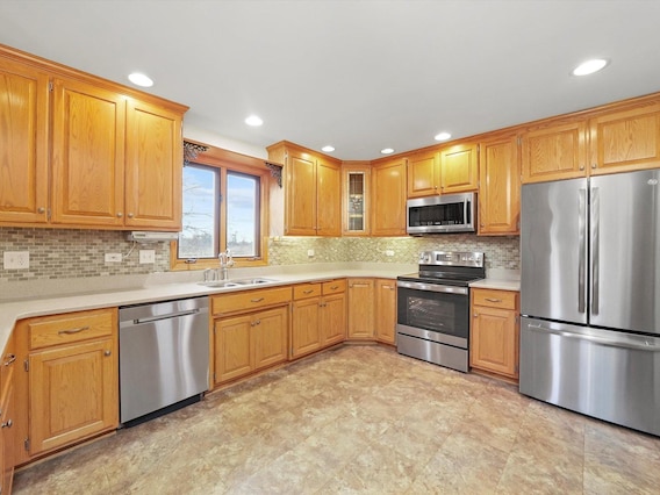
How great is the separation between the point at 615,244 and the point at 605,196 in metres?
0.35

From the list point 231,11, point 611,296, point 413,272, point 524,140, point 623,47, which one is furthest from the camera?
point 413,272

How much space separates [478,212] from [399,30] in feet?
7.06

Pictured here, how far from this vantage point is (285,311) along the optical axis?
9.88ft

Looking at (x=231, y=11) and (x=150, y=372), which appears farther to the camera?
(x=150, y=372)

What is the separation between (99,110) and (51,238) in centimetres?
97

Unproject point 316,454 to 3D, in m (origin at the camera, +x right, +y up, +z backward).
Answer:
(-0.09, -1.25, -1.80)

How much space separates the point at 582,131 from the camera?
262 cm

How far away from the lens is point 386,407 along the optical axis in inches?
92.8

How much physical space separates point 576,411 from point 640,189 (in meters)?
1.68

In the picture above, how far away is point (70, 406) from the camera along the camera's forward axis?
1702 millimetres

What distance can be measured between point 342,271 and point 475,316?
5.84 feet

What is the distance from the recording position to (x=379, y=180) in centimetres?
402

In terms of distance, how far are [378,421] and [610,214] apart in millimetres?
2246

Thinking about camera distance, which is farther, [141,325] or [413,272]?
[413,272]

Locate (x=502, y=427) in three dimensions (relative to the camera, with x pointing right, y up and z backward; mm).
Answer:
(1205, -1261, -2160)

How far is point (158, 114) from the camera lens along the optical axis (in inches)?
90.1

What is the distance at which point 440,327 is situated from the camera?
3.19 m

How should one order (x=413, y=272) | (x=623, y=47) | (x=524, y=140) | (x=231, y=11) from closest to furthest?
(x=231, y=11)
(x=623, y=47)
(x=524, y=140)
(x=413, y=272)

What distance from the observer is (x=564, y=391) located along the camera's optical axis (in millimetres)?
2417

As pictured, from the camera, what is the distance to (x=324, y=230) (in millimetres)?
3848

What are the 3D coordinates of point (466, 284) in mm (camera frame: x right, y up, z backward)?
(1341, -362, -3025)

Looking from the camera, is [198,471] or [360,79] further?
[360,79]
